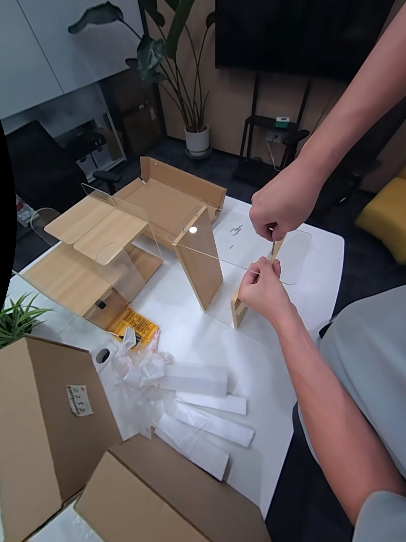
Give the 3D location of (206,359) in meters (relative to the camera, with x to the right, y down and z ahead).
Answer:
(0.012, 0.298, 0.651)

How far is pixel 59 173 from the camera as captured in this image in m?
1.91

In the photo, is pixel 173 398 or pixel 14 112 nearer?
pixel 173 398

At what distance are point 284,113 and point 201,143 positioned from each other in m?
0.92

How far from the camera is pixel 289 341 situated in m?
0.30

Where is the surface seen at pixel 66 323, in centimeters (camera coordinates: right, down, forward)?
(-51.2, 19.8, 72.9)

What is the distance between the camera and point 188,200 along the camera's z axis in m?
1.04

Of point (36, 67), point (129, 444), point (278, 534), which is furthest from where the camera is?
point (36, 67)

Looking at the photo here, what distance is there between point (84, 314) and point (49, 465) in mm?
325

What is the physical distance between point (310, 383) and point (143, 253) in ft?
2.45

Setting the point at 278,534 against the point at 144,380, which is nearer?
the point at 144,380

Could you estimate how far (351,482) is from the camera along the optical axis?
0.21 metres

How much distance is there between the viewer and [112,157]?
236.9 cm

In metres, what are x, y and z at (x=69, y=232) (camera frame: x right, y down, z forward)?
(-0.434, -0.125, 0.632)

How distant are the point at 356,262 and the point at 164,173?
1679 mm

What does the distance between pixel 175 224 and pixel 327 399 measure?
1.02 meters

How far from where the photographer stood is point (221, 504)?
0.39 m

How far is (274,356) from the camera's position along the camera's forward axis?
64.2 centimetres

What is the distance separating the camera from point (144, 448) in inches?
16.13

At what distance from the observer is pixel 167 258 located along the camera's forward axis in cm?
86.9

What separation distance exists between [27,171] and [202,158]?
180.7 cm

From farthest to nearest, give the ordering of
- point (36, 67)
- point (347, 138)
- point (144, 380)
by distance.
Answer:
1. point (36, 67)
2. point (144, 380)
3. point (347, 138)

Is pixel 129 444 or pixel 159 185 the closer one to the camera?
pixel 129 444
